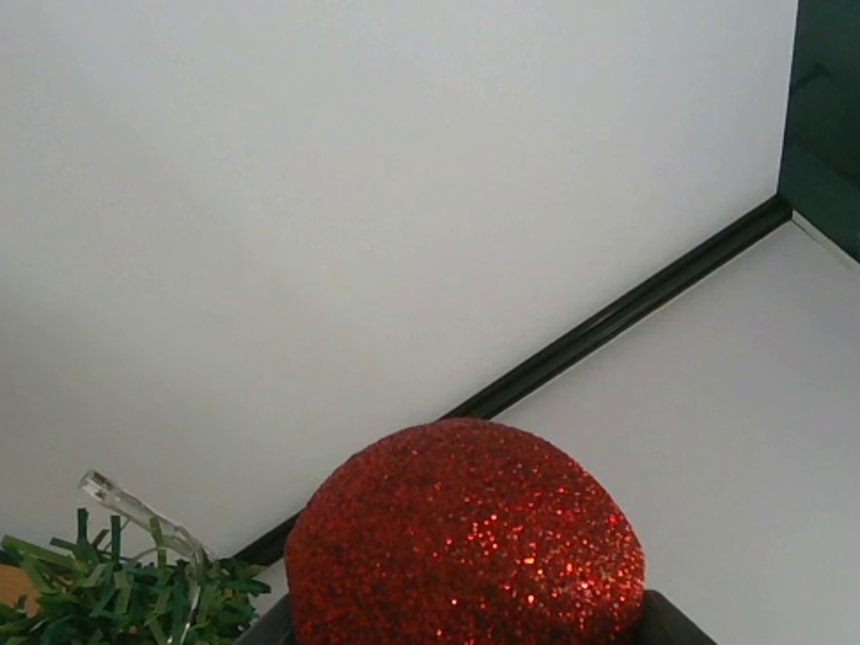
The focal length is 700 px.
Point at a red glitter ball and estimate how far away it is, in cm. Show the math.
Pixel: (467, 567)
Edges: (292, 616), (640, 608)
Size in pixels = √((640 − 292)² + (616 − 608)²) = 348 px
Physical size ≈ 4.3 cm
Depth = focal length × physical size / size in pixels = 700 × 4.3 / 348 = 8.6 cm
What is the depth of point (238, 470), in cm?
79.5
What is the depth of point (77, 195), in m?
0.47
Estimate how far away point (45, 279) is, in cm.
51.0
